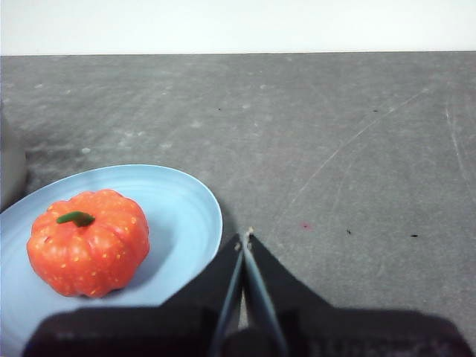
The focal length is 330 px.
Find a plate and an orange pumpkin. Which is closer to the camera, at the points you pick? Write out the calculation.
Plate: at (181, 208), depth ≈ 31.9 cm
Orange pumpkin: at (88, 243), depth ≈ 22.2 cm
Depths: 22.2 < 31.9
Answer: orange pumpkin
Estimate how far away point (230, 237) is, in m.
0.292
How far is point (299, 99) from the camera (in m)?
0.517
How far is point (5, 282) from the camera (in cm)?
25.9
